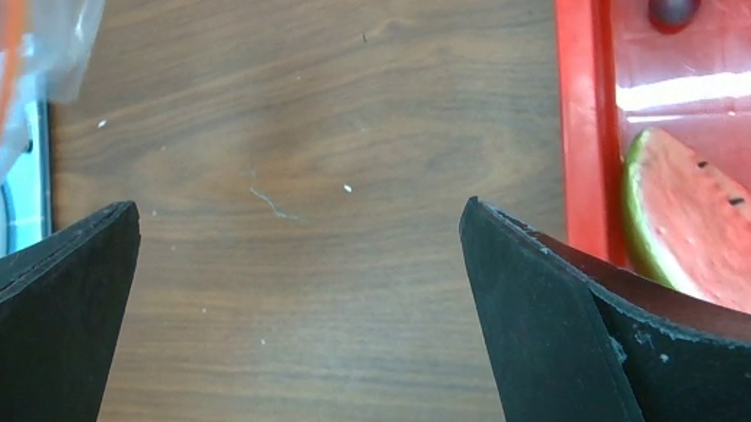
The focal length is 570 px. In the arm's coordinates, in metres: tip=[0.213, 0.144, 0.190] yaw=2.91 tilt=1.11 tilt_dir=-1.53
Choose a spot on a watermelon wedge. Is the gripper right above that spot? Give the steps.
Watermelon wedge: at (686, 211)
Spot straight below the gripper: (463, 227)
Offset right in the image ≈ 0.100 m
Offset up in the image ≈ 0.005 m
Image right, in the arm's axes = (cos(yaw), sin(yaw)) = (cos(2.91), sin(2.91)) = (-0.973, 0.230)
Image up, in the arm's axes = (-sin(yaw), cos(yaw)) = (-0.230, -0.973)
Move = offset right · image right + offset up · image up = 0.100 · (-0.973, 0.230) + 0.005 · (-0.230, -0.973) = (-0.098, 0.018) m
Goal = tip + move = (0.213, 0.144) + (-0.098, 0.018) = (0.115, 0.162) m
Distance to move = √((-0.098)² + 0.018²) = 0.100 m
Lined up (within 0.02 m)? 0.100 ≥ 0.02, so no
